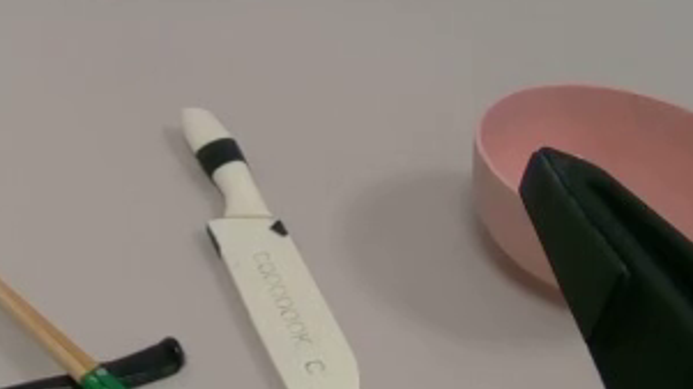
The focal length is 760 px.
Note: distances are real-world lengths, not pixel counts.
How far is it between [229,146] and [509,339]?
0.682 feet

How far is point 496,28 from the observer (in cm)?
72.4

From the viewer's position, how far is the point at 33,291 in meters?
0.394

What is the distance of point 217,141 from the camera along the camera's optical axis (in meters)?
0.497

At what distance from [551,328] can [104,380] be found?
0.771ft

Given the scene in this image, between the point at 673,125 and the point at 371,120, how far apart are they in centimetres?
18.9

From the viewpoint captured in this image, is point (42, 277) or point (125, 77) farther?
point (125, 77)

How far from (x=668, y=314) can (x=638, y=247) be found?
14 millimetres

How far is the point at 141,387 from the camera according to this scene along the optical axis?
35.4cm

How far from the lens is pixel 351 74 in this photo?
2.053ft

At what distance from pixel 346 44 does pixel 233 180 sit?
23.8 centimetres

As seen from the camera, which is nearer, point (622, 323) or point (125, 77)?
point (622, 323)

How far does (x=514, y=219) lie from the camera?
0.407m

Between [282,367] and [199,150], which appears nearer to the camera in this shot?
[282,367]

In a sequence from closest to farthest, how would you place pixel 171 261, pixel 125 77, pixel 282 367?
pixel 282 367
pixel 171 261
pixel 125 77

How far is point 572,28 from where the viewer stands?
73.8 centimetres

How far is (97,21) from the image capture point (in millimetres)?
664

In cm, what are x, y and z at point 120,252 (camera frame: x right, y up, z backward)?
(-13.2, -3.4, -42.7)

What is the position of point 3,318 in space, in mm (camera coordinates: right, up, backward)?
(-181, -66, -374)

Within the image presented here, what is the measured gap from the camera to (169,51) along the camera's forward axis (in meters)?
0.630

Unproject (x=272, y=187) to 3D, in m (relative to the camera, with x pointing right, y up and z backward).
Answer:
(-0.050, 0.004, -0.493)

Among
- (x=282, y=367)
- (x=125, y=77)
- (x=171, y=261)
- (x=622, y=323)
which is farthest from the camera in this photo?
(x=125, y=77)

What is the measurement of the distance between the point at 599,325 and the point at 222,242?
330 mm
